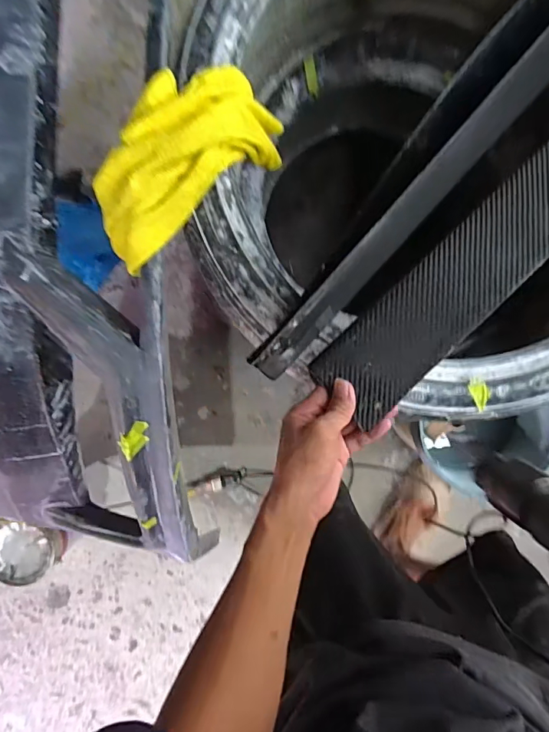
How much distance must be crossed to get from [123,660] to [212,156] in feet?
4.425

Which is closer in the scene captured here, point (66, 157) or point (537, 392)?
point (537, 392)

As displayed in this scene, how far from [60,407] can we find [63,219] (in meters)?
0.661

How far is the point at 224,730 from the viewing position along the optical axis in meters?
0.306

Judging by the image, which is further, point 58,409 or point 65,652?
point 65,652

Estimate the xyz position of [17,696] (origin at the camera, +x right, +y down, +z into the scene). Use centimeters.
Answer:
(-72.1, 92.5, 126.5)

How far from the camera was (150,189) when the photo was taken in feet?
1.442

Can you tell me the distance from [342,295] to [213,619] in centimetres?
30.4

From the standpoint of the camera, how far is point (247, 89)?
480 mm

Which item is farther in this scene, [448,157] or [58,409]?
[58,409]

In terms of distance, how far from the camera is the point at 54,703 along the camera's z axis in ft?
4.162

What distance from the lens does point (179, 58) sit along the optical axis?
477 mm

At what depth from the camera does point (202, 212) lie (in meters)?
0.476

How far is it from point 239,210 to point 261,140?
80 mm

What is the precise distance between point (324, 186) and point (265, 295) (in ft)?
3.034

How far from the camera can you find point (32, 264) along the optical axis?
472 millimetres

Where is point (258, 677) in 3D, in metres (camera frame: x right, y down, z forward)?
(-0.012, 0.229, 0.332)

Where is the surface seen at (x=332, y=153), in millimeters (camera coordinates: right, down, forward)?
(157, -574, 1222)

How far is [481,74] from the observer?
17.40 inches

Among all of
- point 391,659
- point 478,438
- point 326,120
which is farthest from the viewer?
point 478,438

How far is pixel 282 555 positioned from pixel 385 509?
0.942m

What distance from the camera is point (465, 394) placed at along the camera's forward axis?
1.610ft

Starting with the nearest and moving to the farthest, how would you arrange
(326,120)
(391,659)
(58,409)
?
(391,659), (58,409), (326,120)
